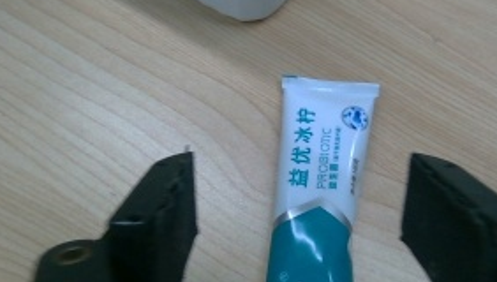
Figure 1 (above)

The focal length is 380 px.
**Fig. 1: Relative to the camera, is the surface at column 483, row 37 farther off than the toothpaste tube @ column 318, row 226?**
yes

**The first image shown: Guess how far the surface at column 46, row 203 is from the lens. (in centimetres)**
17.1 cm

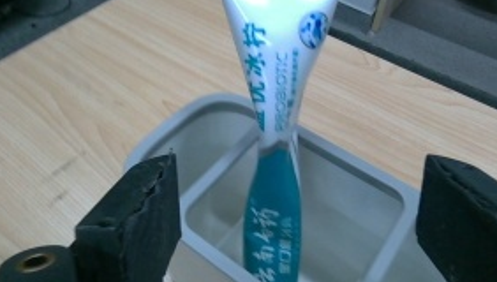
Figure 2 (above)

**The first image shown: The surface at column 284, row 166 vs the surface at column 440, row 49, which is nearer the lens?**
the surface at column 284, row 166

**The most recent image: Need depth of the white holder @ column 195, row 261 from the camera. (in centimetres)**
15.6 cm

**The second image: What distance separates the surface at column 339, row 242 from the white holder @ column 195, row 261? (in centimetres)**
9.2 cm

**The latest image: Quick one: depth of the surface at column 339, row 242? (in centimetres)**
21.1 cm

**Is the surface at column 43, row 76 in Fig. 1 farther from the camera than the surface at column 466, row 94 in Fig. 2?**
no

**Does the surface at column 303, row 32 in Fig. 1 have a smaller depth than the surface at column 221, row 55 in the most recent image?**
yes

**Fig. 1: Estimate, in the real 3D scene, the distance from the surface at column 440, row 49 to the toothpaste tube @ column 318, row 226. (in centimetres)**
12.2 cm

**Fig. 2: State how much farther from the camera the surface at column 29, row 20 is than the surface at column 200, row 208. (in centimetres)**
122.7 cm

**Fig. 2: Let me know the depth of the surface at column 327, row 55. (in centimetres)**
39.8 cm

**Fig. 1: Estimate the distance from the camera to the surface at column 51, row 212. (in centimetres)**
17.0 cm

